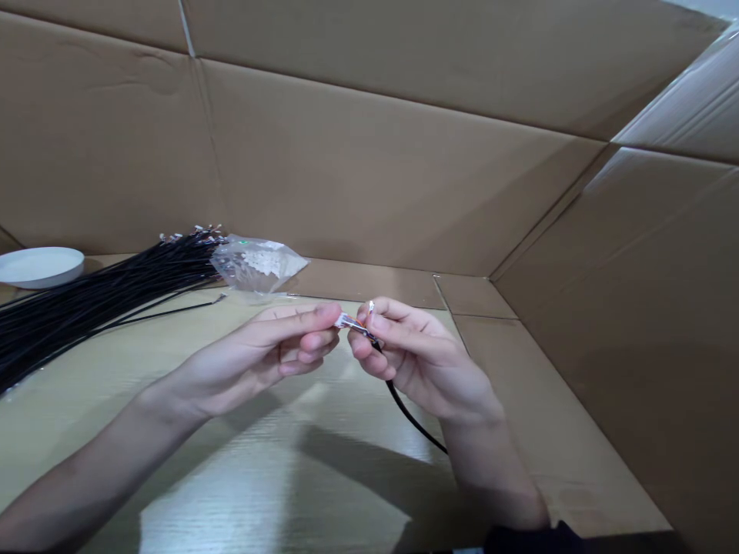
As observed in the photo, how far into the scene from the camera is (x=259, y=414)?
1.102ft

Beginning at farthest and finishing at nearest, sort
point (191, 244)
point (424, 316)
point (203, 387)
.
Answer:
point (191, 244) → point (424, 316) → point (203, 387)

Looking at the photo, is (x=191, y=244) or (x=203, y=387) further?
(x=191, y=244)

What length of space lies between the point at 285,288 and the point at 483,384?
1.492 feet

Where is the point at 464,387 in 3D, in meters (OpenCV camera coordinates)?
(0.060, 0.094, 0.163)

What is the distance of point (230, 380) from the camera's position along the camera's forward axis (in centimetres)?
15.0

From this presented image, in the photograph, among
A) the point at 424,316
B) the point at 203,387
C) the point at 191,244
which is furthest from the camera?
the point at 191,244

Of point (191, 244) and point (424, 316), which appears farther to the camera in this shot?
point (191, 244)

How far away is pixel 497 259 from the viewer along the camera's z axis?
69.4 cm

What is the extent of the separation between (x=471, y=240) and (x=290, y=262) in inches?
18.08

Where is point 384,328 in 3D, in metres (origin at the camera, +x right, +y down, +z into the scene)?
(0.009, 0.042, 0.155)

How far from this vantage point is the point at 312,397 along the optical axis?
14.37 inches

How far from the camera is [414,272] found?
2.277 ft

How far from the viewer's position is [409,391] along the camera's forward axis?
19.0 centimetres

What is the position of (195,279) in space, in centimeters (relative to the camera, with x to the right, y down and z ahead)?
(-36.1, 0.6, 49.9)

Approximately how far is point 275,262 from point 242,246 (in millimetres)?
118

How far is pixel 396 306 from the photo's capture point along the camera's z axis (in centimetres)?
19.1

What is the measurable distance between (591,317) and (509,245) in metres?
0.283

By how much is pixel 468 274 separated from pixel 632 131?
475 millimetres

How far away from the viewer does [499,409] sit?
0.182 meters

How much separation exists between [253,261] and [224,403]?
0.474 metres

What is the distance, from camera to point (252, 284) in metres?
0.500

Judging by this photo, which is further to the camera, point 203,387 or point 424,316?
point 424,316
